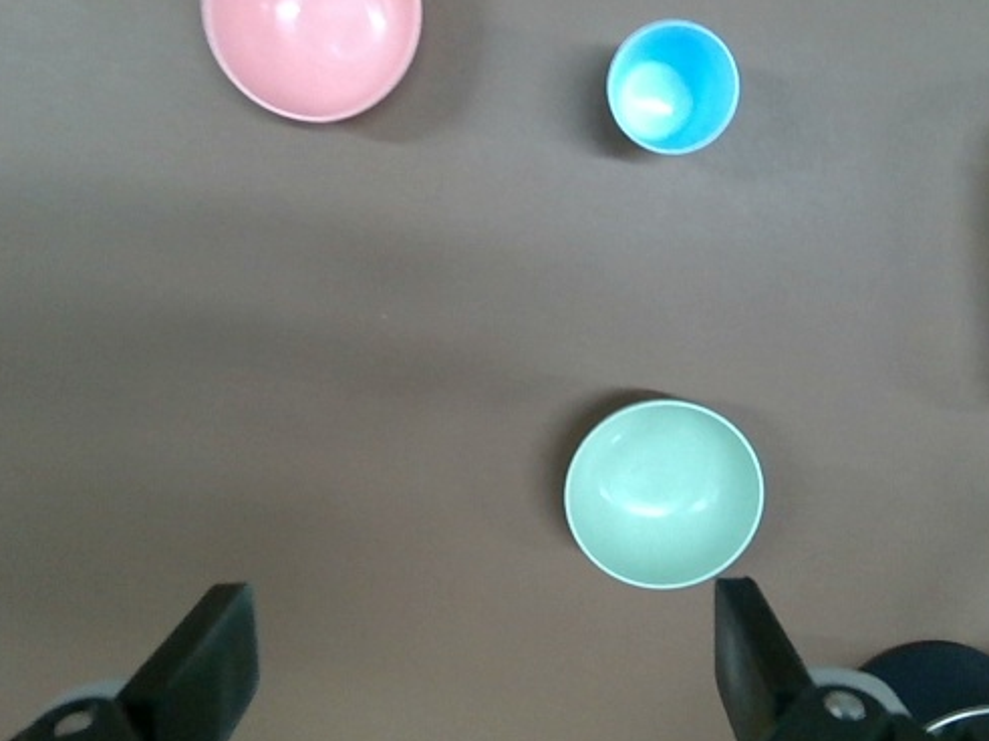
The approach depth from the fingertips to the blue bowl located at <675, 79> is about 380 mm.
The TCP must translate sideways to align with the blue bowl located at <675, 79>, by 106 mm to the right.
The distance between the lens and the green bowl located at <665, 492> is 575 mm.
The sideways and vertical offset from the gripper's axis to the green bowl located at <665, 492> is 108 mm to the right and 125 mm down.
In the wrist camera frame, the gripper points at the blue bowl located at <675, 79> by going up.
